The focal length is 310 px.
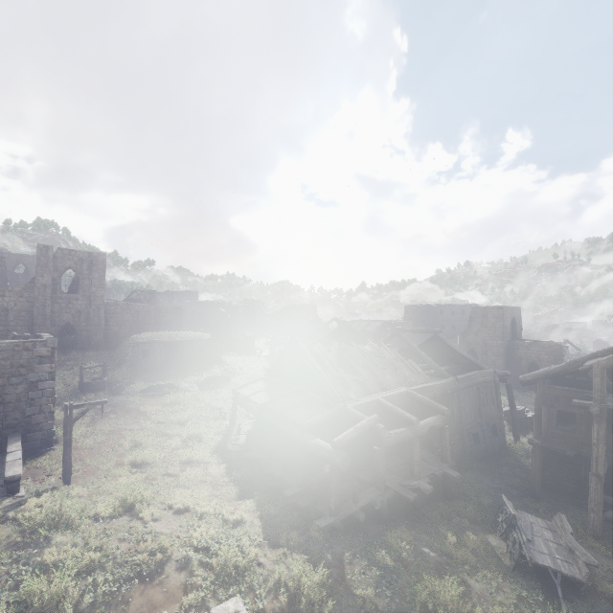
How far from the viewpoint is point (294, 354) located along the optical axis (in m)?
19.0

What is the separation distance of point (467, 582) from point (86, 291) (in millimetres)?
39492

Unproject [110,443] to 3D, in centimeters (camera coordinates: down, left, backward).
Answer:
(769, 1095, -1714)

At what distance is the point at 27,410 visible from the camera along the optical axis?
15.2 meters

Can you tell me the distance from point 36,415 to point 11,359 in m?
3.05

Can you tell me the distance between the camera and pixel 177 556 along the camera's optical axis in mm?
9336

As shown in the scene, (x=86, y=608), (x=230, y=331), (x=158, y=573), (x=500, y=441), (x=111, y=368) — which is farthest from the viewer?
(x=230, y=331)

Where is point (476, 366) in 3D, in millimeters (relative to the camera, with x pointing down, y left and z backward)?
(4547, -12914, -23281)

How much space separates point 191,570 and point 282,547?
291cm

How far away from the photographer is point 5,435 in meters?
14.7

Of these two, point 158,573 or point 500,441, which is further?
point 500,441

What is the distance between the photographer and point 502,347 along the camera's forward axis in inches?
1565

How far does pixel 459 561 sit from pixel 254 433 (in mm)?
12600

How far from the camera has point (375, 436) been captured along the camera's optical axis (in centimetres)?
1343

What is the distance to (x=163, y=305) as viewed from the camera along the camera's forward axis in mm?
70375

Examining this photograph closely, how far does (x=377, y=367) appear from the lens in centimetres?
1930

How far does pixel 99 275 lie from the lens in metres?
34.5

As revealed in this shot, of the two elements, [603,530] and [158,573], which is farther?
[603,530]

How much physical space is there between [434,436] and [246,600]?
44.5ft

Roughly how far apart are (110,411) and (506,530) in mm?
24027

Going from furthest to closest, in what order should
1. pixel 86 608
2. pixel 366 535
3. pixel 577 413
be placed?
pixel 577 413
pixel 366 535
pixel 86 608

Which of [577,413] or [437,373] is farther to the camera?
[437,373]

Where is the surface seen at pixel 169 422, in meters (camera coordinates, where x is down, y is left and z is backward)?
(7.97, 9.41, -20.98)
